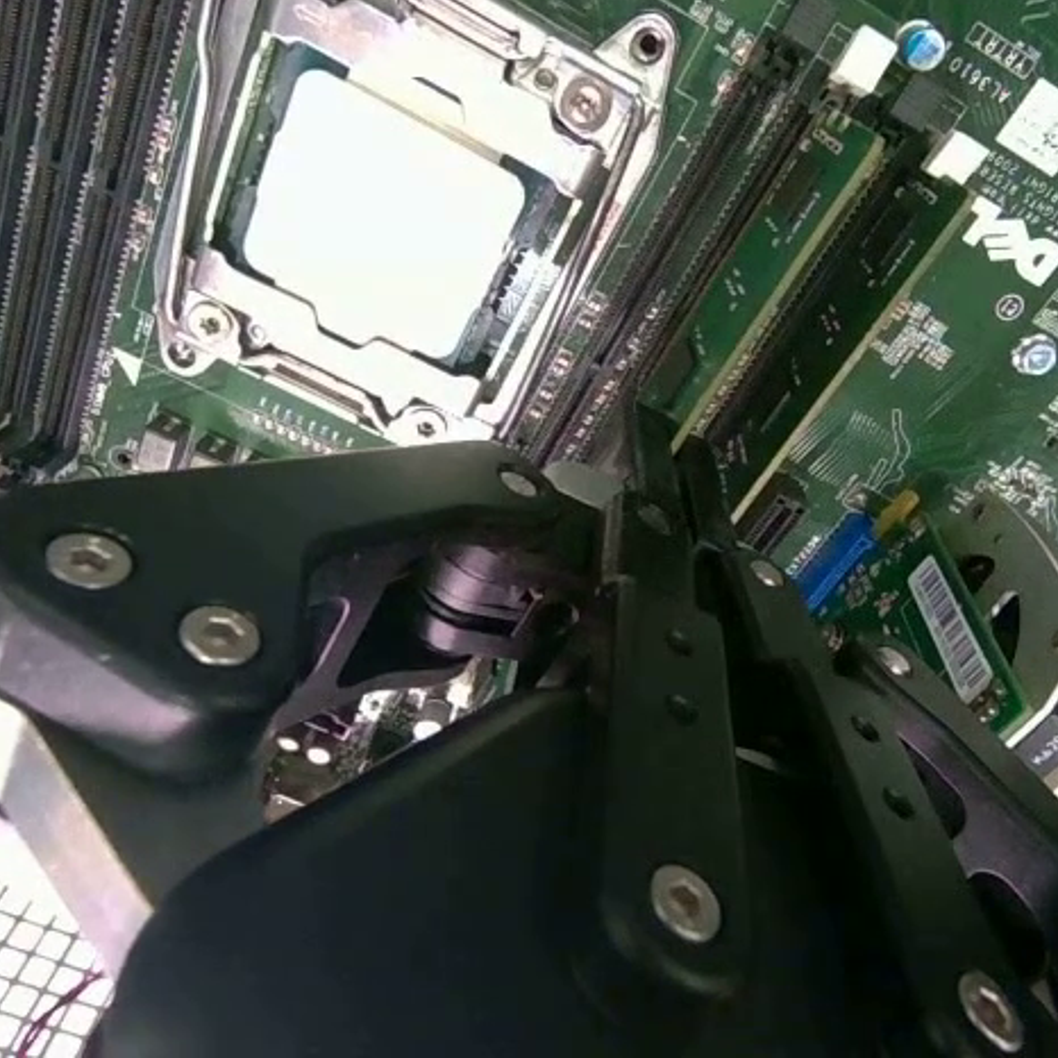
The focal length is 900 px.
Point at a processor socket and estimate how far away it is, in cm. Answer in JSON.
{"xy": [416, 166], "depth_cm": 15.5}
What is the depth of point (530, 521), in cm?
11.1
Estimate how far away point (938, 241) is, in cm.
13.4
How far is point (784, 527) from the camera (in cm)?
18.8
